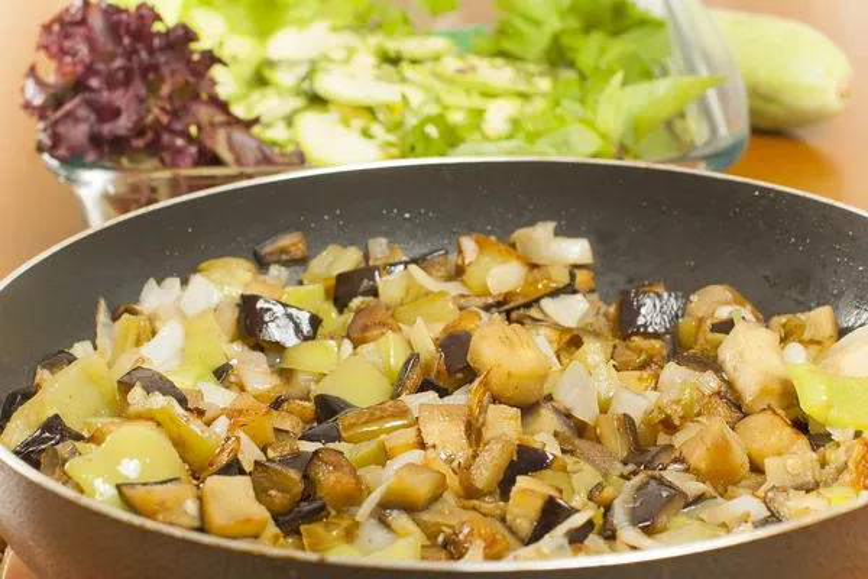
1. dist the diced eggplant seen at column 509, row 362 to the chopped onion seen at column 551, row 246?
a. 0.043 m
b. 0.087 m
b.
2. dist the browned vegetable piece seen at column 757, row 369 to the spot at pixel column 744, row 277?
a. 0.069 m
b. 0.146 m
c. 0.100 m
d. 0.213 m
a.
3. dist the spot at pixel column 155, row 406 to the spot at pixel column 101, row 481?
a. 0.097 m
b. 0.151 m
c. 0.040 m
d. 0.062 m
c.
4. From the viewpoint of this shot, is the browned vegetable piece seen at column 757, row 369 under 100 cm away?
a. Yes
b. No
a.
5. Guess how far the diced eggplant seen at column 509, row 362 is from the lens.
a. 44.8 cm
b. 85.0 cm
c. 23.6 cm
a.
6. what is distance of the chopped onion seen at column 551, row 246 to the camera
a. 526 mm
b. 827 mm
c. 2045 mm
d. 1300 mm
a.
